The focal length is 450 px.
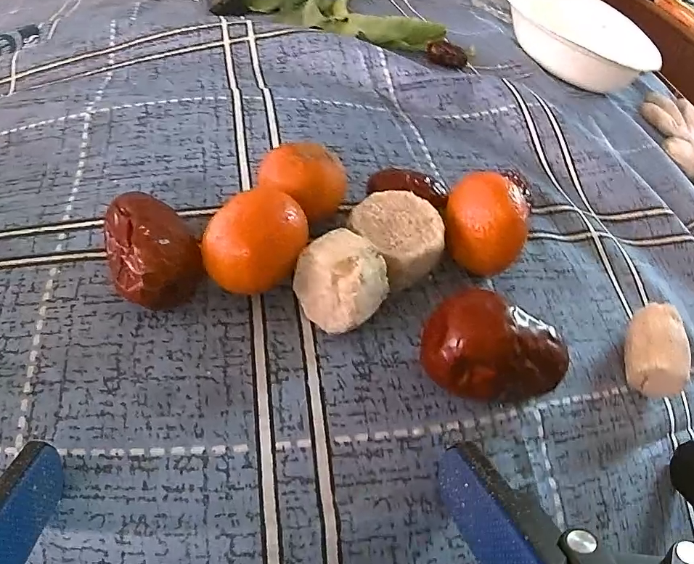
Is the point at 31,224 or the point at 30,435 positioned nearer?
the point at 30,435

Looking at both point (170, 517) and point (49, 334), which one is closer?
point (170, 517)

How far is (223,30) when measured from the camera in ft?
0.757

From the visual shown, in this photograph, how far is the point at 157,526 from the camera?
0.090 metres

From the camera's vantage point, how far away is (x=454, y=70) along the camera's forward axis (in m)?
0.272

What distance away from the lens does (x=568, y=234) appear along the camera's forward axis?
187mm

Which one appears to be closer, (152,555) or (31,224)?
(152,555)

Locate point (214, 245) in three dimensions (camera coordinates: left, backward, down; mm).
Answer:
(36, -120, -10)

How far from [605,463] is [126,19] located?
386 millimetres

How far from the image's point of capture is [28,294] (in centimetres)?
12.2

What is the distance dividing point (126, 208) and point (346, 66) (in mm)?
158

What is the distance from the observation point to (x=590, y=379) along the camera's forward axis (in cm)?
14.1

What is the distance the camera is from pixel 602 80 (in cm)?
28.5

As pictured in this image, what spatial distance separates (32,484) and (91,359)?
0.153 feet

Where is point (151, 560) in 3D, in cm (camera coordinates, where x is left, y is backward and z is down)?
(4.4, -8.5, 6.7)

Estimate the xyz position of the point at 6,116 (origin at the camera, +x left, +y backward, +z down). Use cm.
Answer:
(17.7, -17.8, -9.6)

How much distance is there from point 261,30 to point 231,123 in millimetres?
89

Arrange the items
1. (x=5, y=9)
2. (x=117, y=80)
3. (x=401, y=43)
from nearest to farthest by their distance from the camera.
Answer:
(x=117, y=80) → (x=401, y=43) → (x=5, y=9)

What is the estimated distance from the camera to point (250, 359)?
4.89 inches

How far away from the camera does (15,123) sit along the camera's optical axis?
17.5 centimetres

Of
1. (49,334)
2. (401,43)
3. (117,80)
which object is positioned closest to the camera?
(49,334)

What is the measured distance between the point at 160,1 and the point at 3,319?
0.317m

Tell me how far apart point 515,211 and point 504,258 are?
0.63 inches
